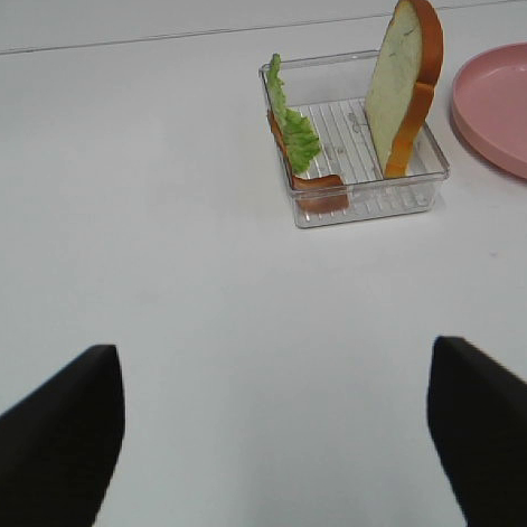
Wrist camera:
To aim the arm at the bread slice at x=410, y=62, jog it 0.117 meters right and 0.043 meters up.
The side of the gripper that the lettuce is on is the right.
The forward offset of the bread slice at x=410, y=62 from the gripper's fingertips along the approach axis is 0.367 meters.
